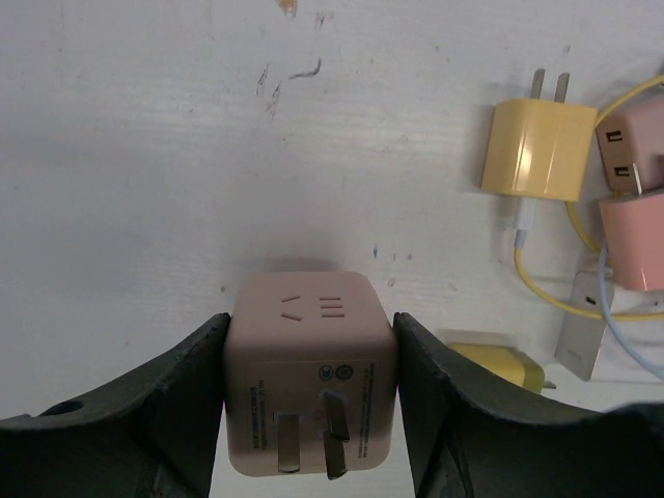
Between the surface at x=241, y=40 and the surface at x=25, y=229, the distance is 13 cm.
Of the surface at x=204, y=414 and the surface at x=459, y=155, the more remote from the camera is the surface at x=459, y=155.
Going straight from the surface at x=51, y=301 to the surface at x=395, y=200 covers 17 cm.
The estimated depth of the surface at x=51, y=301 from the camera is 19 cm.
